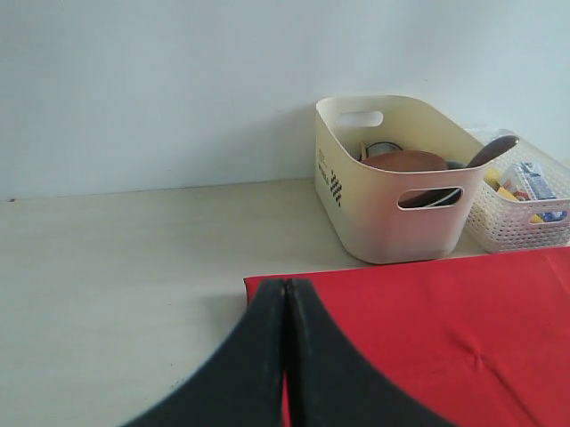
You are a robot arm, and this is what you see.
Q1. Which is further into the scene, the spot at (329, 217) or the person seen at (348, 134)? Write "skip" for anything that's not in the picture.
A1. skip

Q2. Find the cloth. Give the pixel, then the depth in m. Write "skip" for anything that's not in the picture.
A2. (445, 328), 0.461 meters

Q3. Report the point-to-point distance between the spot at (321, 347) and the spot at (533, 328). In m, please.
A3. 0.479 meters.

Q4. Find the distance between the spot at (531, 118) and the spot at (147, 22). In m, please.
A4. 0.626 meters.

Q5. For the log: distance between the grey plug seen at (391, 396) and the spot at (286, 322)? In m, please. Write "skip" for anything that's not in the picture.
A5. skip

